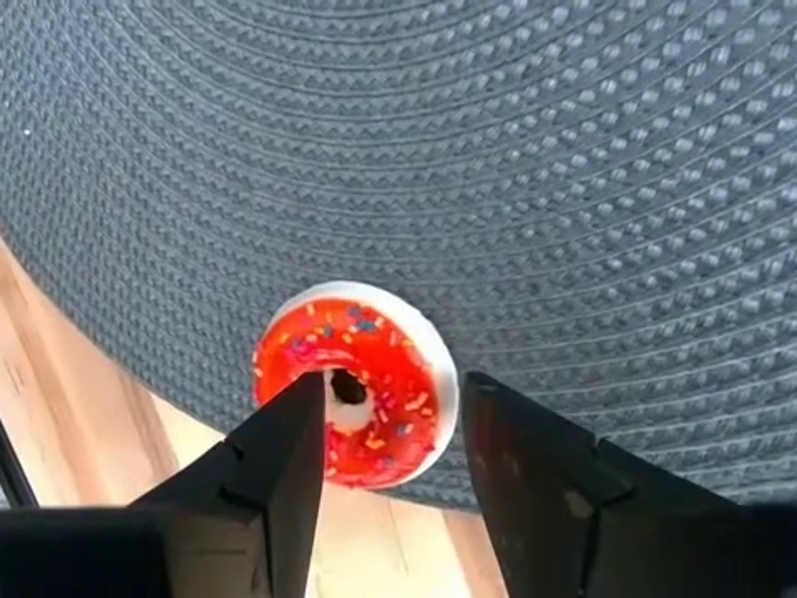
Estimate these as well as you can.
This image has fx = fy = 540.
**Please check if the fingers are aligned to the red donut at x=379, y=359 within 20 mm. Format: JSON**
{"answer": true}

